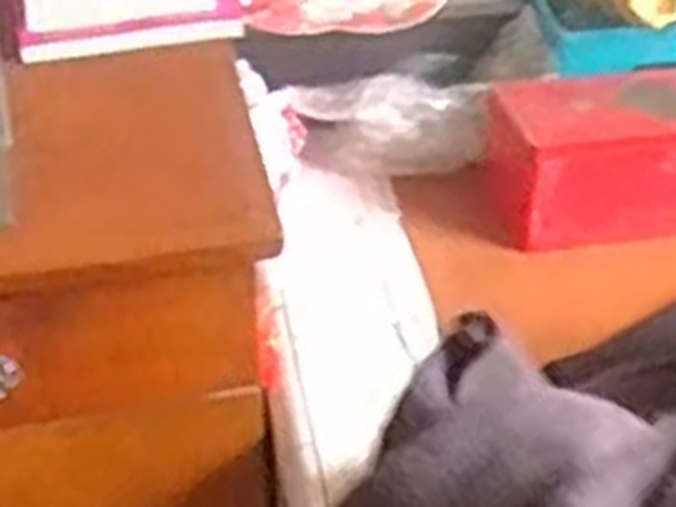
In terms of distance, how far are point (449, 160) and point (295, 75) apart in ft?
0.51

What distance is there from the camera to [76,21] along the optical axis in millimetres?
1058

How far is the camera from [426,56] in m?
1.26

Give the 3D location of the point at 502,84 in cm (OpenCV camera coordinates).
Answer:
(14.5, -15.0, 123.1)

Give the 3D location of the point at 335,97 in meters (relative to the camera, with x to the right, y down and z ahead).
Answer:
(-0.002, -0.138, 1.237)

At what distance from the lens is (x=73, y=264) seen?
2.927ft

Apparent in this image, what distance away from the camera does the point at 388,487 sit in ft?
0.80

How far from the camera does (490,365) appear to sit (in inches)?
10.54

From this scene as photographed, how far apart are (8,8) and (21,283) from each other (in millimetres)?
274

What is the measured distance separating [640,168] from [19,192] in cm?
53.0

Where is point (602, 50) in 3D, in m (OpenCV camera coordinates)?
(0.232, -0.178, 1.218)

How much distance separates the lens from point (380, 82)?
124.4cm

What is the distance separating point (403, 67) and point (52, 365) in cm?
45.3

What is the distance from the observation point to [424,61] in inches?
49.62

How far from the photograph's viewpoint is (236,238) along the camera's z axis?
917mm

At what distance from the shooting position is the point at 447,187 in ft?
4.02

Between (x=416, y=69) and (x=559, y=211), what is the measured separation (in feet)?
0.64

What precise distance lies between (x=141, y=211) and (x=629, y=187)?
468mm
